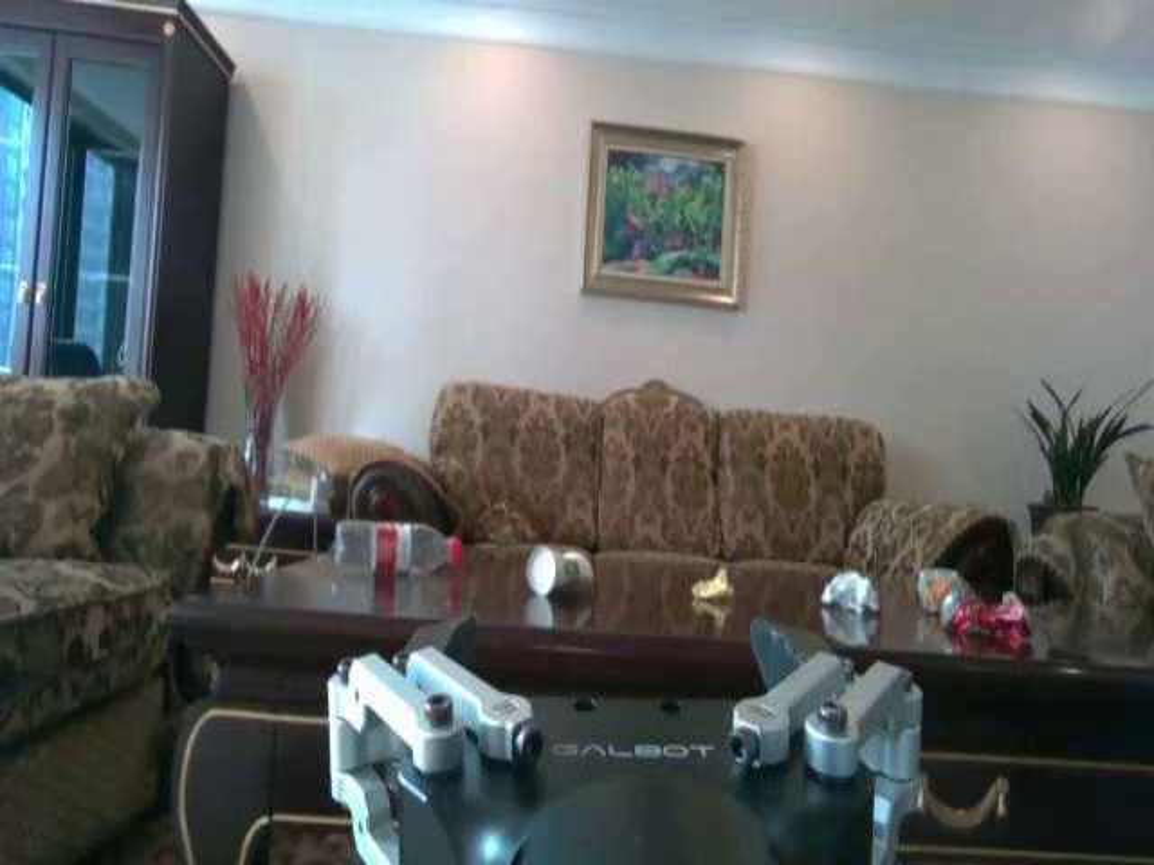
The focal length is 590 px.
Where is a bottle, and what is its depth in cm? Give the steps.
Location: (386, 548)
Edges: (334, 548), (462, 548)
Span in the image = 462 - 334 = 128 px
Real span: about 20.7 cm
Depth = focal length * real span / span in the image = 590 * 20.7 / 128 = 95.4 cm
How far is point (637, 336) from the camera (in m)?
2.916
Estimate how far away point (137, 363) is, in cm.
239.0
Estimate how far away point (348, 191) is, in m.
2.895
